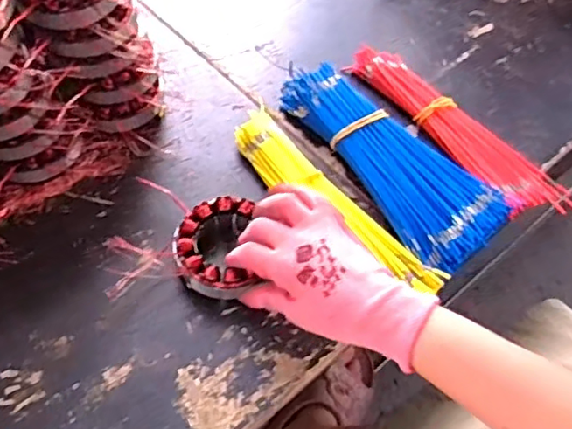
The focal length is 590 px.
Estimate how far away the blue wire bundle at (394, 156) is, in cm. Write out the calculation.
Edge pixels: (281, 90), (486, 244)
True size: about 24.5 cm
Apparent size = sqrt((486 - 281)^2 + (244 - 90)^2) = 256 px
Distance = focal length * true size / apparent size = 590 * 24.5 / 256 = 56.5 cm
